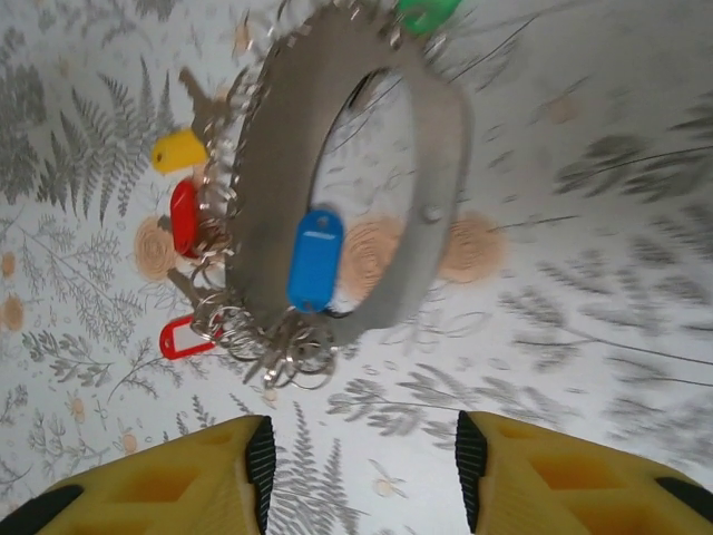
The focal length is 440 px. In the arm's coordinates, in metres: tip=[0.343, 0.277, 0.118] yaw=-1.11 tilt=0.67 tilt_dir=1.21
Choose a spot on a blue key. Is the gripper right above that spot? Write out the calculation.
Blue key: pixel (320, 231)
Going straight down, the gripper lands at: (475, 358)
Offset right in the picture ≈ -0.069 m
Offset up in the picture ≈ 0.057 m
Picture right, in the arm's axes = (cos(yaw), sin(yaw)) = (cos(-1.11), sin(-1.11)) = (0.445, -0.896)
Picture up, in the arm's axes = (-sin(yaw), cos(yaw)) = (0.896, 0.445)
Move = offset right * picture right + offset up * picture up = -0.069 * (0.445, -0.896) + 0.057 * (0.896, 0.445) = (0.020, 0.087) m
Target = tip + move = (0.343, 0.277) + (0.020, 0.087) = (0.363, 0.364) m
Length of the move = sqrt(0.020^2 + 0.087^2) = 0.089 m
Lined up (within 0.02 m)? 0.089 >= 0.02, so no
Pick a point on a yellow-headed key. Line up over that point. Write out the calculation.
Yellow-headed key: pixel (176, 151)
Going straight down, the gripper lands at: (475, 358)
Offset right in the picture ≈ -0.164 m
Offset up in the picture ≈ 0.108 m
Picture right, in the arm's axes = (cos(yaw), sin(yaw)) = (cos(-1.11), sin(-1.11)) = (0.445, -0.896)
Picture up, in the arm's axes = (-sin(yaw), cos(yaw)) = (0.896, 0.445)
Move = offset right * picture right + offset up * picture up = -0.164 * (0.445, -0.896) + 0.108 * (0.896, 0.445) = (0.024, 0.195) m
Target = tip + move = (0.343, 0.277) + (0.024, 0.195) = (0.367, 0.472) m
Length of the move = sqrt(0.024^2 + 0.195^2) = 0.196 m
Lined up already (within 0.02 m)? 0.196 >= 0.02, so no
